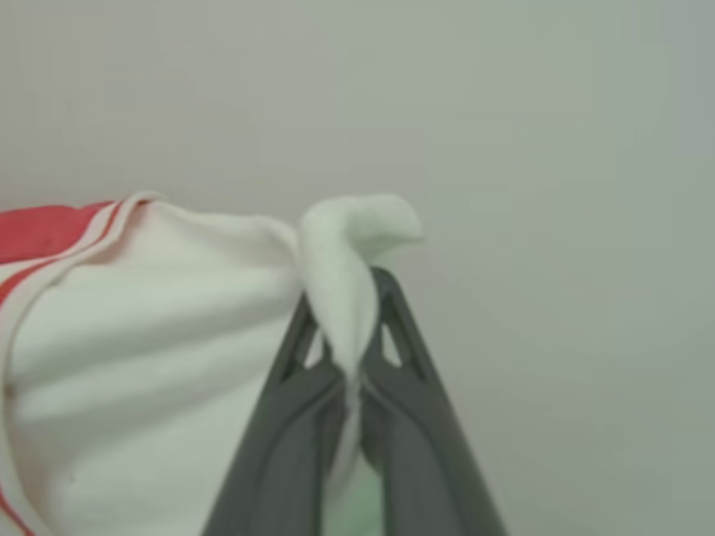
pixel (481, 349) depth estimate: 313 mm
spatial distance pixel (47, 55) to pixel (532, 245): 231 mm
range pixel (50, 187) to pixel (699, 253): 302 mm
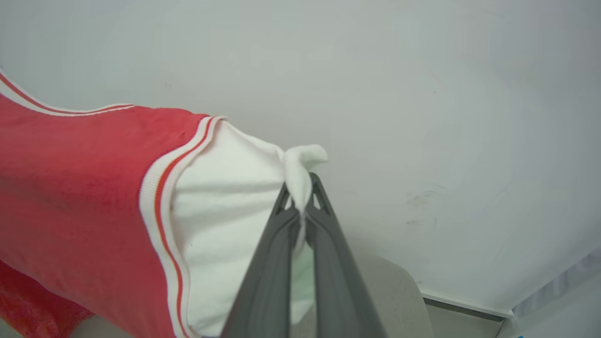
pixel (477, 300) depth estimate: 820 mm
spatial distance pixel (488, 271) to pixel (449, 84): 662 mm
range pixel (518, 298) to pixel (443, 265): 349 mm
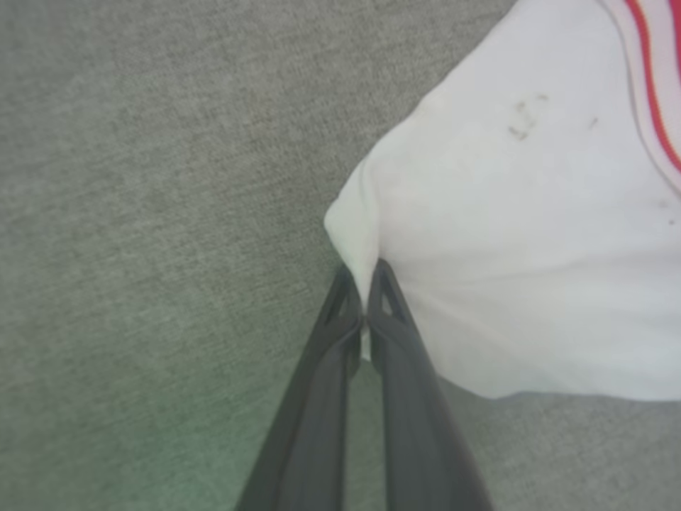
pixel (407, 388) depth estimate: 64 mm
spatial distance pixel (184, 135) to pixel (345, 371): 72 mm
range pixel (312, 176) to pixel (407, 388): 58 mm
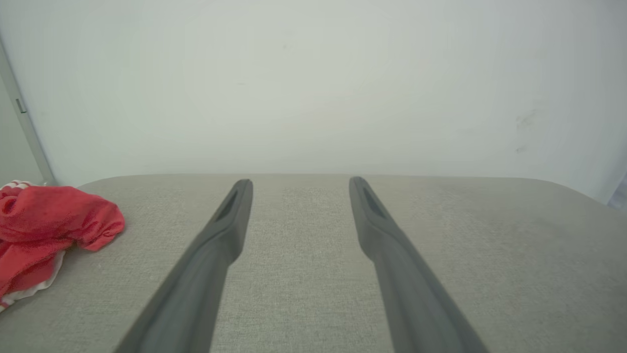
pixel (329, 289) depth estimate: 259 mm
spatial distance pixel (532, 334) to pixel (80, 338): 410 mm
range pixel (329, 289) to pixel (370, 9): 591 mm
